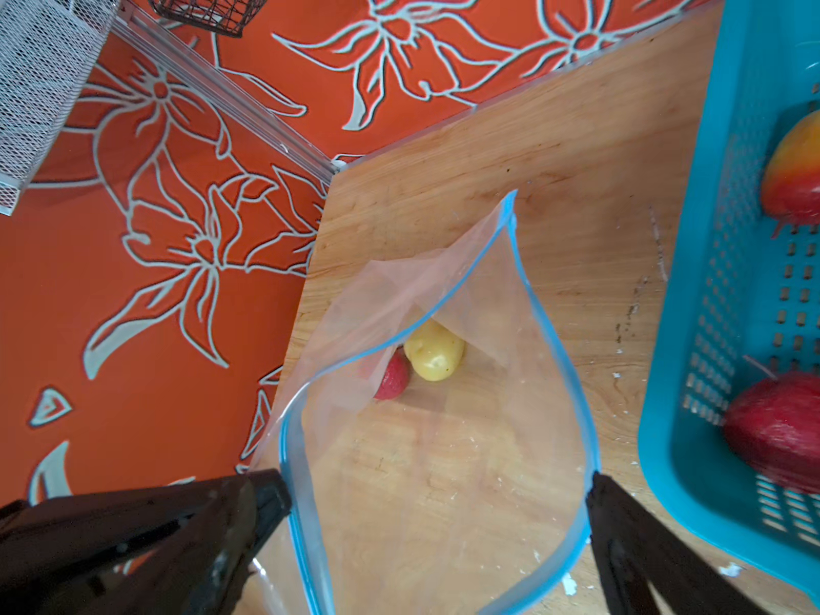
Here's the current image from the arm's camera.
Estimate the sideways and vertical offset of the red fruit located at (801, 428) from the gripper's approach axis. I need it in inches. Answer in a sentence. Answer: The sideways and vertical offset from the gripper's axis to the red fruit located at (801, 428) is 7.5 inches to the right and 1.8 inches down.
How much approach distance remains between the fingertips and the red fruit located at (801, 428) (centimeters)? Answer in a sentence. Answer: The approach depth from the fingertips to the red fruit located at (801, 428) is about 6.2 centimeters.
